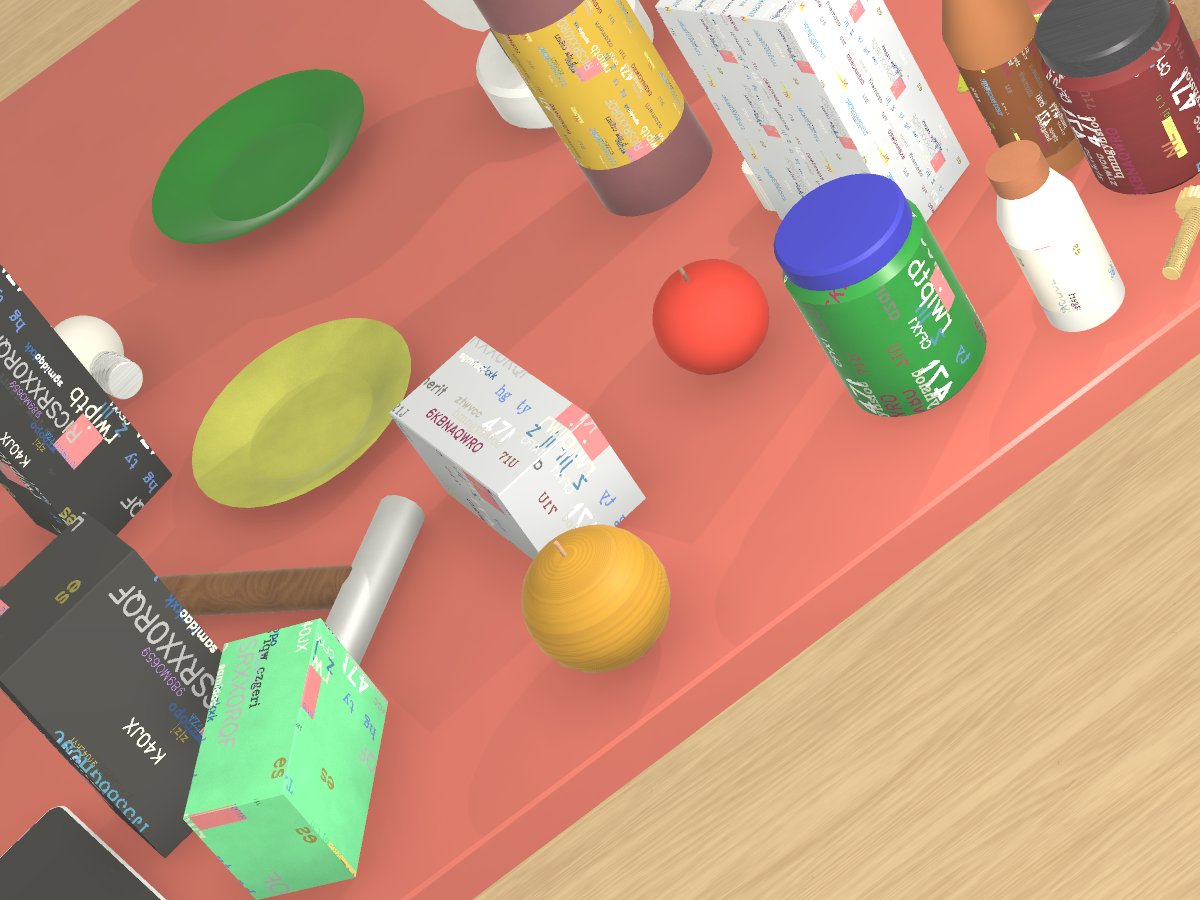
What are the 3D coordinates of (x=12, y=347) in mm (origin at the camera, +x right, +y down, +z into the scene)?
(-344, -60, 1879)

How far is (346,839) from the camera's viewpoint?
1659 millimetres

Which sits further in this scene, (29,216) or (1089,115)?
(29,216)

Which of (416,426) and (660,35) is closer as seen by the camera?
(416,426)

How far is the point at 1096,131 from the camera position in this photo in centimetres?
170.2

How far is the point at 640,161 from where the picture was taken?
6.248 feet

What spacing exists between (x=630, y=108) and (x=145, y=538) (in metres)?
0.393

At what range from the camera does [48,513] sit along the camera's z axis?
1952mm

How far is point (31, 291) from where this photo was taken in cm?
220.0

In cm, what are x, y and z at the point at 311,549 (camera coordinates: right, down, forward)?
(-16.7, 5.8, 186.2)

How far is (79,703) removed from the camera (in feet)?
5.485

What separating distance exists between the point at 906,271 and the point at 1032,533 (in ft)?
3.225

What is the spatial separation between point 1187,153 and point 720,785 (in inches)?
38.44

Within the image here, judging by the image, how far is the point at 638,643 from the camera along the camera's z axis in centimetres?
164.0

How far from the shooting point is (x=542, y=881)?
2.579 m

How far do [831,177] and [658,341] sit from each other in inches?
5.27

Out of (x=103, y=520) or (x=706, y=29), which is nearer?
(x=706, y=29)
